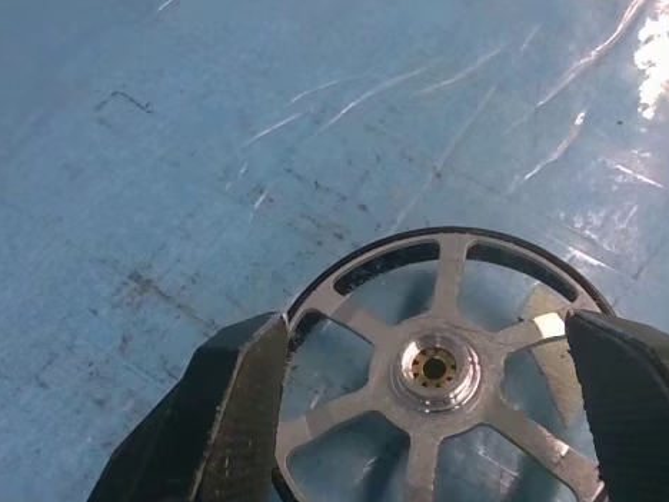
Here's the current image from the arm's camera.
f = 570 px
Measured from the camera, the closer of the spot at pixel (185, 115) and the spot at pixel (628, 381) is the spot at pixel (628, 381).
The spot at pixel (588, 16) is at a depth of 0.211 metres.
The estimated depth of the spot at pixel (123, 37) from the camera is 0.203 metres.
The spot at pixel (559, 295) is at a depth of 0.138 metres.
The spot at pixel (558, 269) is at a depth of 0.130 metres.
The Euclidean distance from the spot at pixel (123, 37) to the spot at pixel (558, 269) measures 0.167 metres.
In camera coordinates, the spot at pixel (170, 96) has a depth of 0.191 metres.
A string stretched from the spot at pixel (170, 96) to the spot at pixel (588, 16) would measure 0.157 metres.
